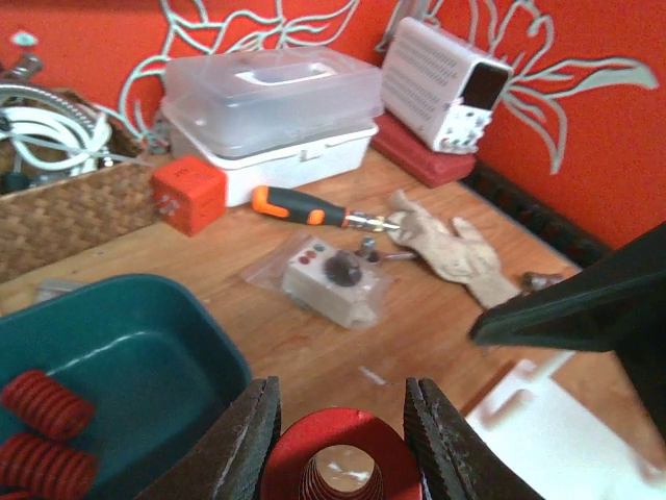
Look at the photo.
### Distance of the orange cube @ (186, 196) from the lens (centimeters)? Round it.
42 cm

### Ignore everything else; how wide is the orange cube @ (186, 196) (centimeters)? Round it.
8 cm

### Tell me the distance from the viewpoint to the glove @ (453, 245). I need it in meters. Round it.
0.51 m

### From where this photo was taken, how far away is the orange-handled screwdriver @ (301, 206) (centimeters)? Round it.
49 cm

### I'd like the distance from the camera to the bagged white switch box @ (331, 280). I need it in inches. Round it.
16 in

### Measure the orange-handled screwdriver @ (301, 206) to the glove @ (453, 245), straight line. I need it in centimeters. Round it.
19 cm

